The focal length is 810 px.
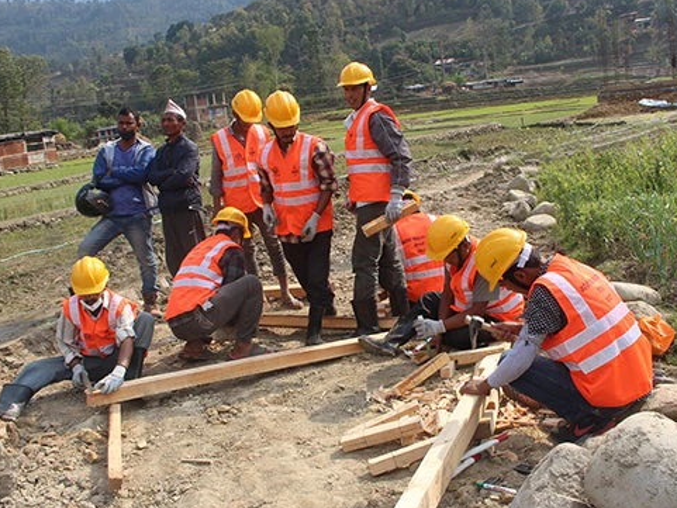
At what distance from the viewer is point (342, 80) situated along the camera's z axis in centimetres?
592

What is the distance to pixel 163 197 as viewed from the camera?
7.25 metres

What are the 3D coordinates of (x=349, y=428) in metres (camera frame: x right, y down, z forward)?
(0.07, 1.05, 4.86)

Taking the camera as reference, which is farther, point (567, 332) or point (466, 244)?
point (466, 244)

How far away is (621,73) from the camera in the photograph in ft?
167

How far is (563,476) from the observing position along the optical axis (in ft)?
10.3

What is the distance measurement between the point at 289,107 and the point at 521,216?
16.1 feet

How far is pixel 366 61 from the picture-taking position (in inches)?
3060

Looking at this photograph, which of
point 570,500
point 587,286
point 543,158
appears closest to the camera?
point 570,500

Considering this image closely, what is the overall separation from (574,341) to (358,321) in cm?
262

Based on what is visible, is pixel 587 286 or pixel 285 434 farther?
pixel 285 434

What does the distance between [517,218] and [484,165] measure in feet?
17.6

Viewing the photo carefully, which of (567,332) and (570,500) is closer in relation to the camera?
(570,500)

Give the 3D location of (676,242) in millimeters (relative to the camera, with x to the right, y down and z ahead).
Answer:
(2437, -81, 5748)

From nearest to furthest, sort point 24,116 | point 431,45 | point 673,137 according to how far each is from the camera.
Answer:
point 673,137 → point 24,116 → point 431,45

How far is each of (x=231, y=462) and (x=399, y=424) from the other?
1027 mm

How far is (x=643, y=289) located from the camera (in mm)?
5746

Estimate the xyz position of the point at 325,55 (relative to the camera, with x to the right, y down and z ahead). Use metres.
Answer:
(-1.12, -17.76, 72.03)

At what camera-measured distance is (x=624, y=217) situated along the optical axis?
676cm

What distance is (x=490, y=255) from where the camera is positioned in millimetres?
4081

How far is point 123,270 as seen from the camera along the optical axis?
9887 mm

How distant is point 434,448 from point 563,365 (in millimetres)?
816

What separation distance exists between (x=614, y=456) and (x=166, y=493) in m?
2.57
